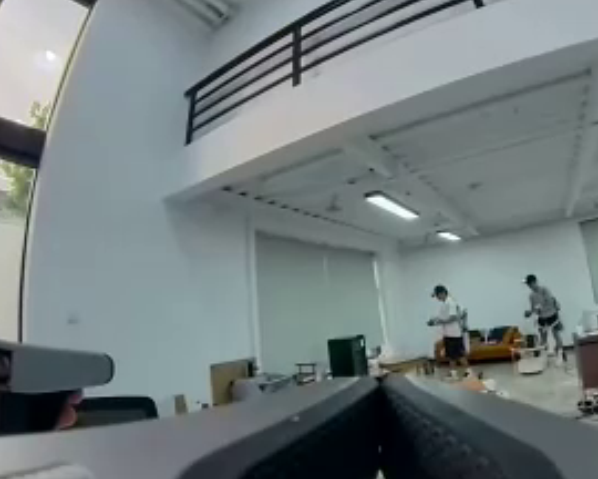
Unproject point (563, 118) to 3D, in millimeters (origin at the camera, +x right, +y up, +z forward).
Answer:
(2188, 1021, 2128)

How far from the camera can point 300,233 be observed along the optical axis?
476.8cm

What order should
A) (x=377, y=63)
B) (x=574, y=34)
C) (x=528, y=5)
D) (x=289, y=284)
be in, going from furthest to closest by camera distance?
(x=289, y=284) → (x=377, y=63) → (x=528, y=5) → (x=574, y=34)

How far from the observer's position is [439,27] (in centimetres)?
161.4

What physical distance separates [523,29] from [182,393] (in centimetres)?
388.8

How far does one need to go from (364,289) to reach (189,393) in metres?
3.408

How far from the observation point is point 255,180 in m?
3.611

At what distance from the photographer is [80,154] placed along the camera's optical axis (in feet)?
9.304

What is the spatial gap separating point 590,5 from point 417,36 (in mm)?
1006

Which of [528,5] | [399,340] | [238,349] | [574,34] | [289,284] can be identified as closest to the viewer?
[574,34]

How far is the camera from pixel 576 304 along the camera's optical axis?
13.344 feet

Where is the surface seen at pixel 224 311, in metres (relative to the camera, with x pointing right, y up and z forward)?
(-0.811, -0.774, 3.686)

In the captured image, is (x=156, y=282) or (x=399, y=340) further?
(x=399, y=340)

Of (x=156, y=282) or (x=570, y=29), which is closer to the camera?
(x=570, y=29)

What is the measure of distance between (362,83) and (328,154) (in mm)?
1036

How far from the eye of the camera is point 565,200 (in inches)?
159.66

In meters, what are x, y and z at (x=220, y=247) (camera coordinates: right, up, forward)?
(-0.872, -0.089, 3.792)

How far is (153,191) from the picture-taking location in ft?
10.849

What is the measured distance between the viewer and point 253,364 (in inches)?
146.68

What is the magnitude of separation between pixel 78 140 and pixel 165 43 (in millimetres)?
1568

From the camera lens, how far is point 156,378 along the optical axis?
2993 mm

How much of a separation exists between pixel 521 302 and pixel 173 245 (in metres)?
5.081

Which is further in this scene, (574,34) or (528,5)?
(528,5)
